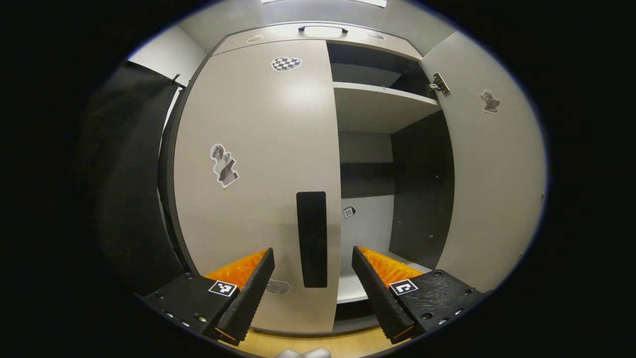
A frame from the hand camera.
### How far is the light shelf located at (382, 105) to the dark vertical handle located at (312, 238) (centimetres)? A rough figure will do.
The light shelf and the dark vertical handle are 29cm apart.

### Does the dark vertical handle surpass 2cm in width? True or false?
True

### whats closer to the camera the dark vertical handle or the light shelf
Between the light shelf and the dark vertical handle, the nearer to the camera turns out to be the dark vertical handle.

